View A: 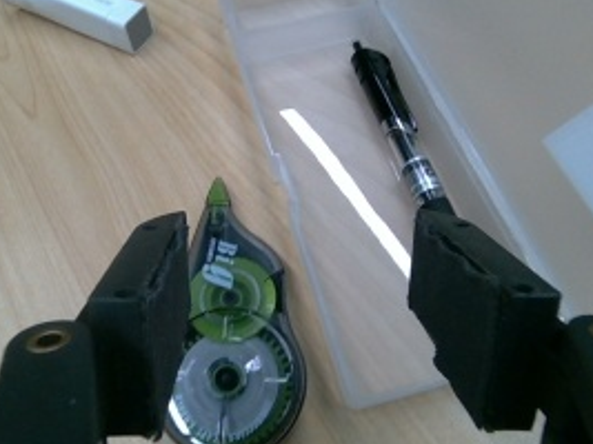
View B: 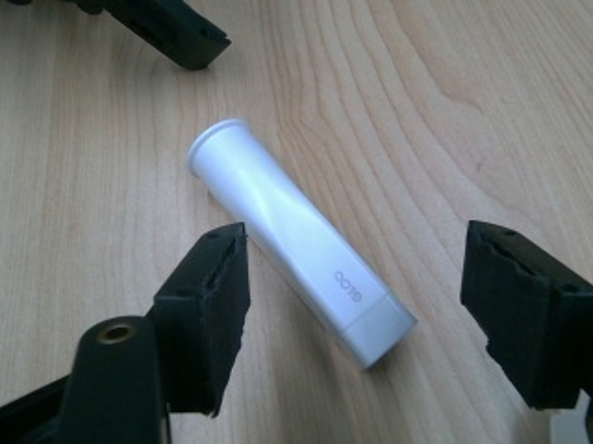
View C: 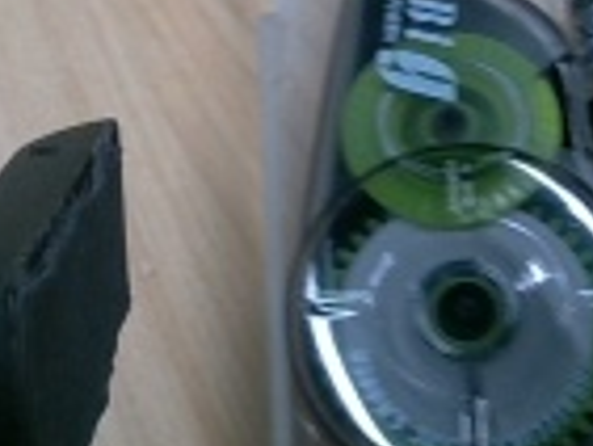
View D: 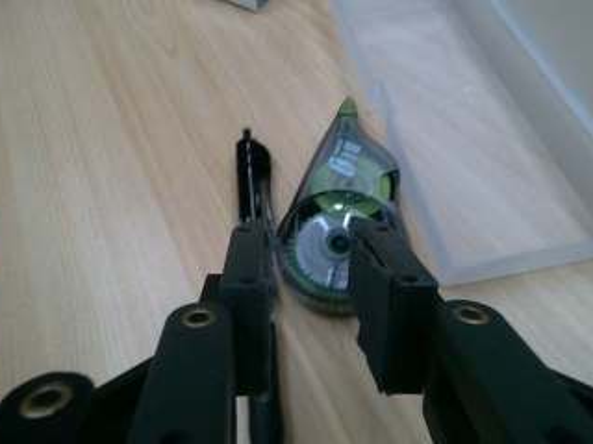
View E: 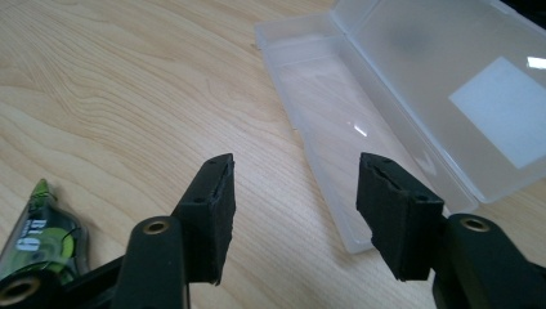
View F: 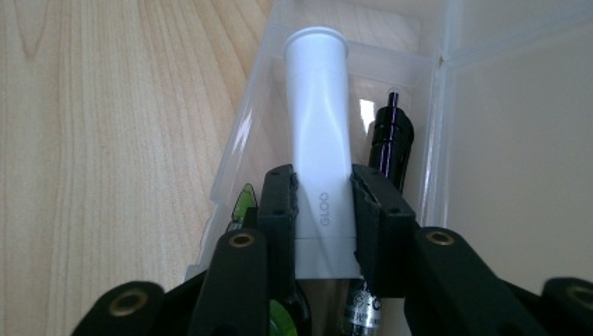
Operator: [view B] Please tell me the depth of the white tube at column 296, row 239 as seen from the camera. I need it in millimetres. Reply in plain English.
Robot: The white tube at column 296, row 239 is at a depth of 121 millimetres.
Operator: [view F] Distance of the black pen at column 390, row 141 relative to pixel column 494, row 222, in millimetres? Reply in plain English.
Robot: The estimated distance from the black pen at column 390, row 141 to pixel column 494, row 222 is 54 millimetres.
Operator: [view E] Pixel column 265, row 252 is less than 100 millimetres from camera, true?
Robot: No
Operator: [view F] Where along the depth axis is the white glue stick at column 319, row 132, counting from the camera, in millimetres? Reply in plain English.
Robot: The white glue stick at column 319, row 132 is at a depth of 90 millimetres.
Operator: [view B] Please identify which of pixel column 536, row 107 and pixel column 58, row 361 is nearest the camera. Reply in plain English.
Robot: Between pixel column 536, row 107 and pixel column 58, row 361, the one that comes first in depth is pixel column 58, row 361.
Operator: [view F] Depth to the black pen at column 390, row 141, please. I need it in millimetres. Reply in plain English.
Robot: Seen from the camera, the black pen at column 390, row 141 lies at a depth of 119 millimetres.
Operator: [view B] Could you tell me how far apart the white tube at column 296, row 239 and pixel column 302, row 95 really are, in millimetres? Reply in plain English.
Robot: distance from the white tube at column 296, row 239 to pixel column 302, row 95 is roughly 77 millimetres
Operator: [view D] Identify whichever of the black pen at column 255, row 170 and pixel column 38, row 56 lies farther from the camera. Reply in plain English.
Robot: Comparing pixel column 38, row 56 and the black pen at column 255, row 170, the more distant object is pixel column 38, row 56.
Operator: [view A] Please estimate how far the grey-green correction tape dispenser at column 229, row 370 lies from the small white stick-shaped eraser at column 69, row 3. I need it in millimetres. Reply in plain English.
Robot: The grey-green correction tape dispenser at column 229, row 370 and the small white stick-shaped eraser at column 69, row 3 are 200 millimetres apart.
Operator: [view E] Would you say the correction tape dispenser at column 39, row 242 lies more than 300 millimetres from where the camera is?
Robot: No
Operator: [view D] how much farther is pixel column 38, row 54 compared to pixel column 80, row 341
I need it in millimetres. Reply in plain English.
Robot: The additional distance from the camera to pixel column 38, row 54, beyond pixel column 80, row 341, is 93 millimetres.
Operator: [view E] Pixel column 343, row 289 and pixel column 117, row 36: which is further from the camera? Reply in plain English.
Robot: Between pixel column 343, row 289 and pixel column 117, row 36, the one lying at greater depth is pixel column 117, row 36.
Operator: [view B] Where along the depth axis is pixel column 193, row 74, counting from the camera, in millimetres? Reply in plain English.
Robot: The range from the camera to pixel column 193, row 74 is 178 millimetres.
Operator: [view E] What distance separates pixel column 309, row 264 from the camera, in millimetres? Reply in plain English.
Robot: From where the picture was taken, pixel column 309, row 264 is about 148 millimetres away.
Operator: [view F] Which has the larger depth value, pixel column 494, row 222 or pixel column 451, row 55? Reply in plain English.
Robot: Looking at pixel column 494, row 222 and pixel column 451, row 55, the one further back is pixel column 451, row 55.
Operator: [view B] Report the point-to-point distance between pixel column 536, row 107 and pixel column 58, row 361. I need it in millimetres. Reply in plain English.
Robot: Measured point to point, pixel column 536, row 107 and pixel column 58, row 361 are 201 millimetres apart.
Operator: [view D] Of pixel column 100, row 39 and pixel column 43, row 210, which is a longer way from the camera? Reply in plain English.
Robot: Of pixel column 100, row 39 and pixel column 43, row 210, the camera is farther from pixel column 100, row 39.
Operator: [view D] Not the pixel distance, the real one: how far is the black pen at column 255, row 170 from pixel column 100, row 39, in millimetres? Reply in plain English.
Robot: The segment joining the black pen at column 255, row 170 and pixel column 100, row 39 has a length of 156 millimetres.
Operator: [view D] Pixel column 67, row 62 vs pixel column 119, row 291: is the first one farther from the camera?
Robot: Yes
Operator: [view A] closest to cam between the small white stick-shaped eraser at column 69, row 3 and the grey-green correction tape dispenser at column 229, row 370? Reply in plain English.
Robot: Of the grey-green correction tape dispenser at column 229, row 370 and the small white stick-shaped eraser at column 69, row 3, the one nearer the lens is the grey-green correction tape dispenser.
